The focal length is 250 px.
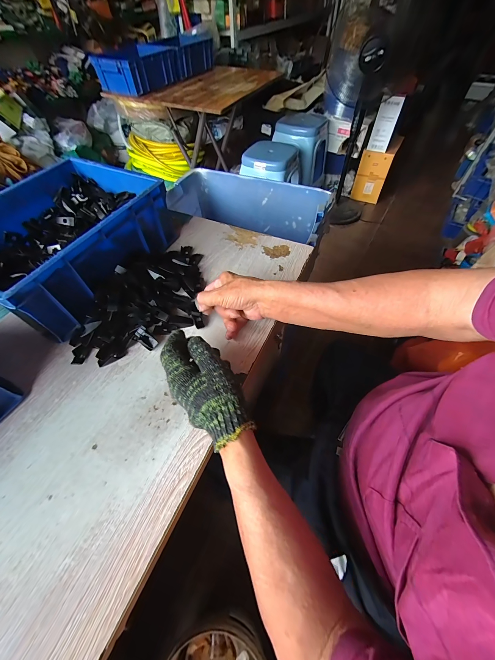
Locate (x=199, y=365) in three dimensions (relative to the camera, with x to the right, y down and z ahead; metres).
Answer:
(-0.059, 0.043, 0.311)

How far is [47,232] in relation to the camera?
528 mm

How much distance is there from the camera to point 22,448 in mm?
338

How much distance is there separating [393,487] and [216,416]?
19.8 cm

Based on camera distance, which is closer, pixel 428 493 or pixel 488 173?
pixel 428 493

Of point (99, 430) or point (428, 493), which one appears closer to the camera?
point (428, 493)

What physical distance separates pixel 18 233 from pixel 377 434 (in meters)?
0.723

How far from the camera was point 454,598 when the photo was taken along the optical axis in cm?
16.2

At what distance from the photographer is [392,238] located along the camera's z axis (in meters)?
1.765

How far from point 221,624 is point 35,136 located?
2611 millimetres

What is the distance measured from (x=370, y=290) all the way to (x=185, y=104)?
1.340 metres

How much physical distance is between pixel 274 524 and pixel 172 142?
6.544ft

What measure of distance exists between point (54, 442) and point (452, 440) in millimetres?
461

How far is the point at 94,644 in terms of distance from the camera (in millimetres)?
236

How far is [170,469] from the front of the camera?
31.7cm

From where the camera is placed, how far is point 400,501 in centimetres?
25.6

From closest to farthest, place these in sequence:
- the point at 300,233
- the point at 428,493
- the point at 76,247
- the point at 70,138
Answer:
1. the point at 428,493
2. the point at 76,247
3. the point at 300,233
4. the point at 70,138

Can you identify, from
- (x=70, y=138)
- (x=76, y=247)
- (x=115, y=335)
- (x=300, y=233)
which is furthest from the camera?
(x=70, y=138)

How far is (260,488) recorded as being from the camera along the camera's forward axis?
0.266 m

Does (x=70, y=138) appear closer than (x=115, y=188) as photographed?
No

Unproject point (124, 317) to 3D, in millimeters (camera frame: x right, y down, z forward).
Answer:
(-214, -21, 436)

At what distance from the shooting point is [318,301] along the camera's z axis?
343mm

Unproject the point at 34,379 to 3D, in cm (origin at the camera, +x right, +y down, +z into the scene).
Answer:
(-33.2, 7.8, 39.3)
